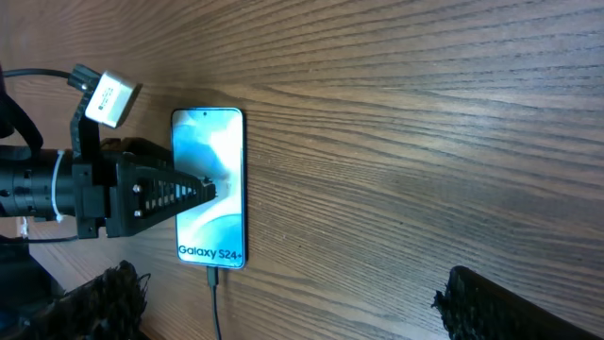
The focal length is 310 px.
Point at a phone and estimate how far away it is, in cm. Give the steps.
Pixel: (209, 127)
Edge pixels: (208, 107), (210, 265)
Span in the image = sqrt((210 - 208)**2 + (265 - 107)**2) = 158 px
Real span ~ 15.9 cm
Distance from the camera = focal length * real span / span in the image = 310 * 15.9 / 158 = 31.2 cm
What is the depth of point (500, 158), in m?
0.178
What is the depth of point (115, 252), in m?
0.486
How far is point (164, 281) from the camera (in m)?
0.407
